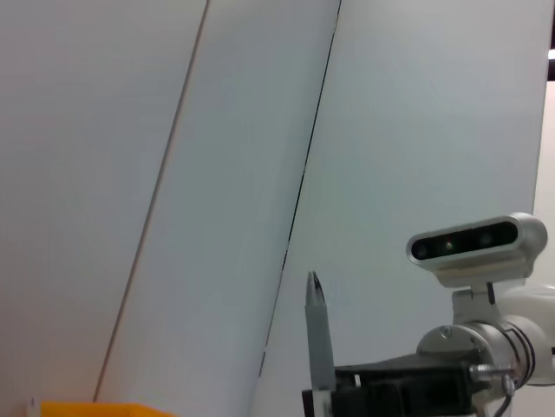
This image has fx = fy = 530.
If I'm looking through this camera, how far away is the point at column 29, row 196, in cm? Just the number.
48
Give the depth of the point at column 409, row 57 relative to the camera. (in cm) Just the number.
99
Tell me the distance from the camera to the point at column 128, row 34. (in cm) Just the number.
57
